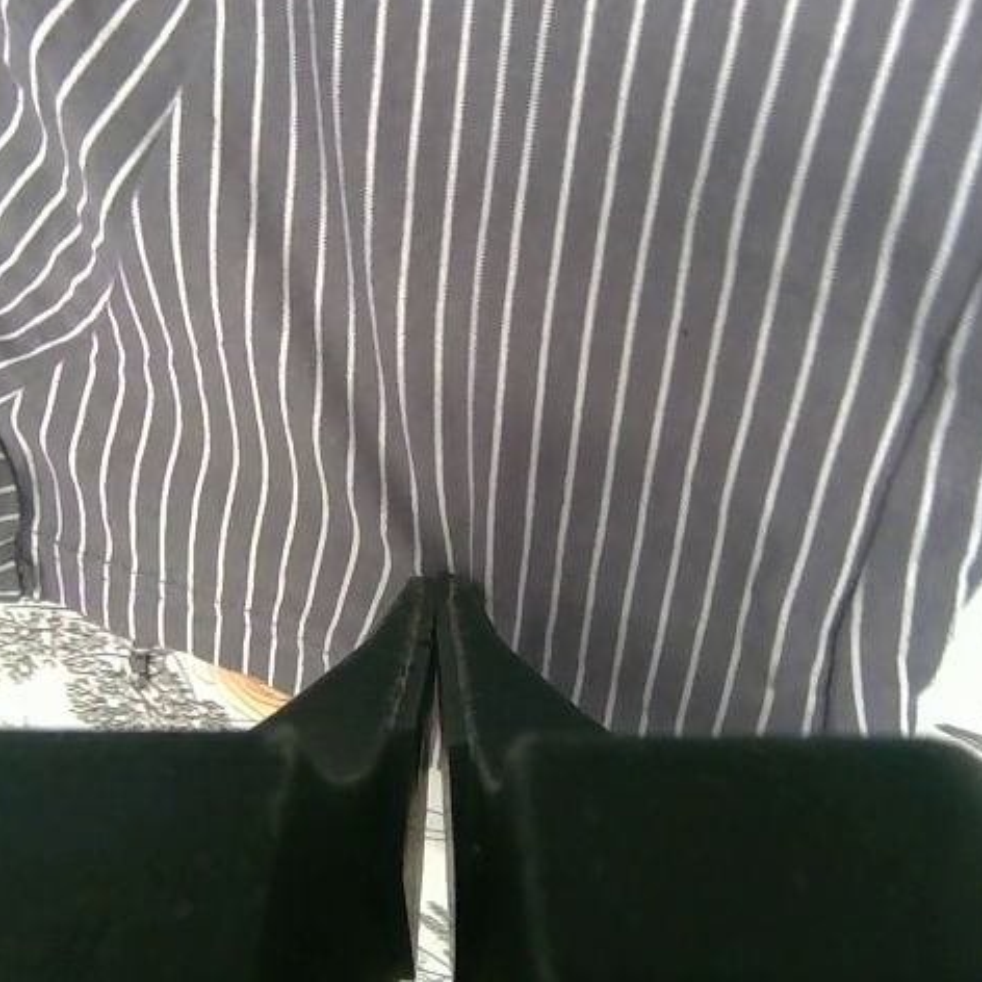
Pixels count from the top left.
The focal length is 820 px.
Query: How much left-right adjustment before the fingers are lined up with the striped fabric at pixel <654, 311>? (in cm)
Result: right 3.3
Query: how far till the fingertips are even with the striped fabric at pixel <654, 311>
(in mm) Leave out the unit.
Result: 18
